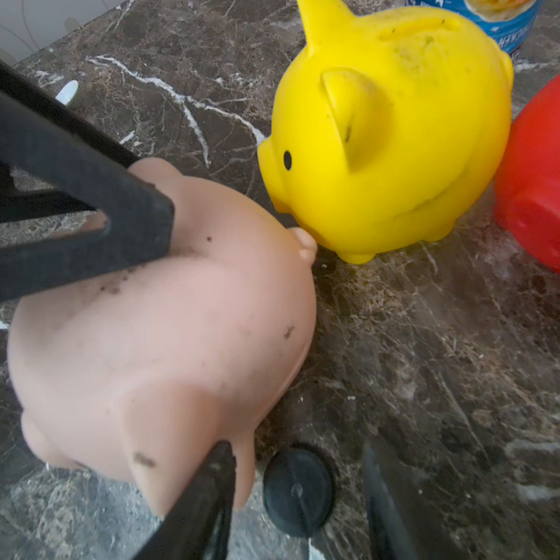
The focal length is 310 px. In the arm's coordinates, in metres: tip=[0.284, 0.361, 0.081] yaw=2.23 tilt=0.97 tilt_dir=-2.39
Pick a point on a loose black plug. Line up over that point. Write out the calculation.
Loose black plug: at (299, 489)
Going straight down, the gripper lands at: (317, 460)
Offset right in the picture ≈ -0.009 m
Offset up in the picture ≈ -0.011 m
Picture right, in the arm's axes = (cos(yaw), sin(yaw)) = (cos(2.23), sin(2.23)) = (-0.612, 0.790)
Picture up, in the arm's axes = (-sin(yaw), cos(yaw)) = (-0.790, -0.612)
Move = offset right × picture right + offset up × picture up = -0.009 × (-0.612, 0.790) + (-0.011) × (-0.790, -0.612) = (0.014, 0.000) m
Target = tip + move = (0.284, 0.361) + (0.014, 0.000) = (0.298, 0.361) m
Length of the move = √(0.014² + 0.000²) = 0.014 m
Lined up already (within 0.02 m)? 0.014 < 0.02, so yes
